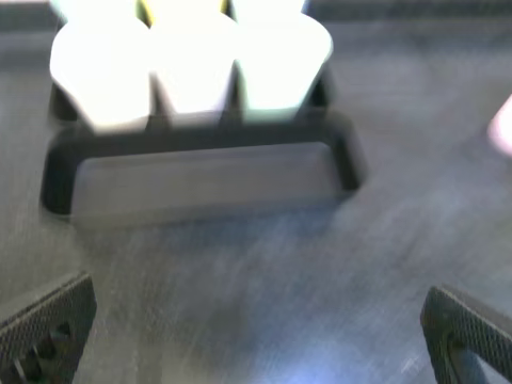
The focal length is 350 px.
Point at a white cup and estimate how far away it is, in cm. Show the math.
Pixel: (99, 52)
Endpoints: (98, 23), (102, 132)
Size in pixels = sqrt((102 - 98)**2 + (132 - 23)**2) = 109 px
True size ~ 9.3 cm
Distance from the camera = focal length * true size / size in pixels = 350 * 9.3 / 109 = 29.9 cm
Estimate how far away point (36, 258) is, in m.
0.284
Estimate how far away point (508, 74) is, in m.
0.440
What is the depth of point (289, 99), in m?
0.322
